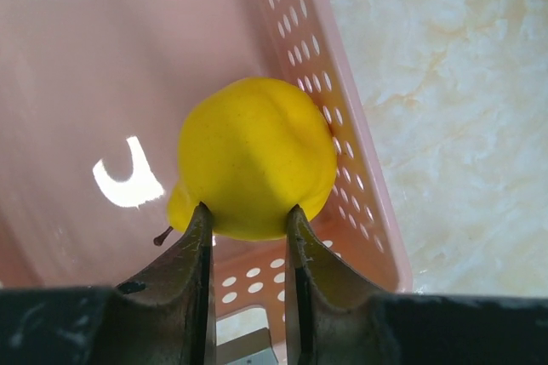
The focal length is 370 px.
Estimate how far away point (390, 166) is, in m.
0.23
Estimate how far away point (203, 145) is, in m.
0.13
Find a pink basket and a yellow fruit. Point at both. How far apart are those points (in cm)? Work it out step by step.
Pink basket: at (68, 49), depth: about 20.2 cm
Yellow fruit: at (256, 152), depth: about 13.2 cm
Offset across the image: about 12.1 cm
Depth offset = 20.2 - 13.2 = 7.0 cm
Distance = sqrt(offset across the image^2 + depth offset^2) = sqrt(12.1^2 + 7.0^2) = 14.0 cm
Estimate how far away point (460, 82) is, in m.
0.22
